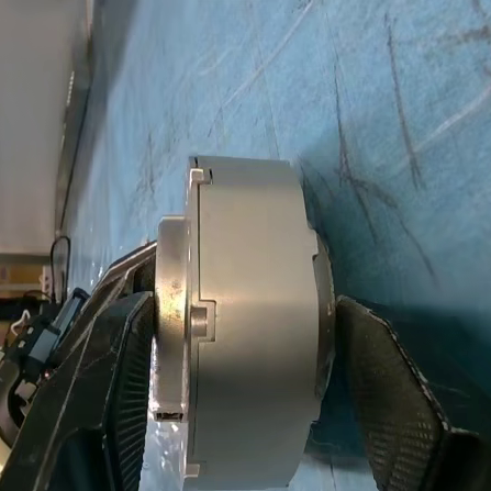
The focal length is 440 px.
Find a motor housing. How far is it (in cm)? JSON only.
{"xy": [246, 330], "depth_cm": 8.8}
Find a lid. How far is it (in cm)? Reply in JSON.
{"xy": [174, 330], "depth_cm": 9.9}
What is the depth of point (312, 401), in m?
0.092
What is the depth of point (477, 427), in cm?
6.0
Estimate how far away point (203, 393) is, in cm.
9.2
